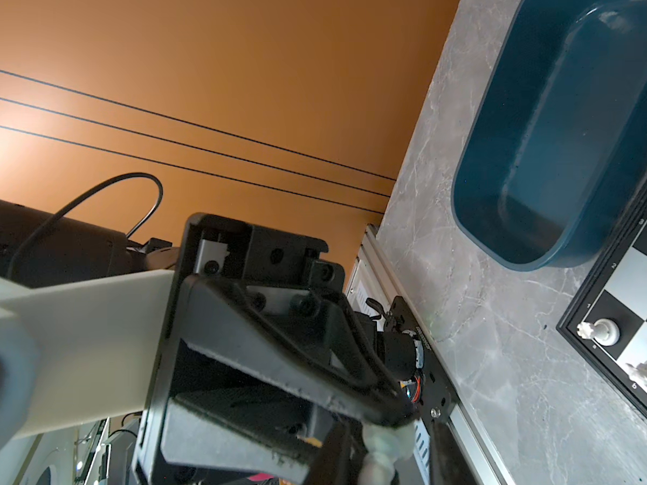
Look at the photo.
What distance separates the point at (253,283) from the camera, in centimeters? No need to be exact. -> 15 centimeters
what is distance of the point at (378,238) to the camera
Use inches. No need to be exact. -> 28 inches
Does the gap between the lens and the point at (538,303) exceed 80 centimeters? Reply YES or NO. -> NO
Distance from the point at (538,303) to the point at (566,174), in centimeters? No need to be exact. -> 12 centimeters
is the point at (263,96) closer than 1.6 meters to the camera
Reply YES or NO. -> YES
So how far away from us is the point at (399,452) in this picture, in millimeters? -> 97 millimeters
